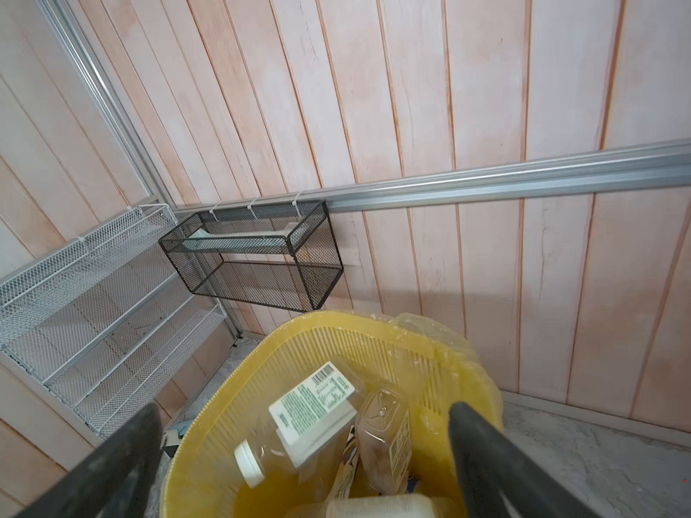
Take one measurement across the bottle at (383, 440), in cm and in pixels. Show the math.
Real size ≈ 6.2 cm
Edges: (358, 442), (410, 439)
Size in the image = √((410 − 358)² + (442 − 439)²) = 52 px
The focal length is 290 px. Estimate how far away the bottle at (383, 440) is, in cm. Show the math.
Depth = focal length × real size / size in the image = 290 × 6.2 / 52 = 34.6 cm
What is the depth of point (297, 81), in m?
0.433
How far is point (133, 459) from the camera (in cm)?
7.3
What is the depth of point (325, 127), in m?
0.448
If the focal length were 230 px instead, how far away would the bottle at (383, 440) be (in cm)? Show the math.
Depth = focal length × real size / size in the image = 230 × 6.2 / 52 = 27.4 cm
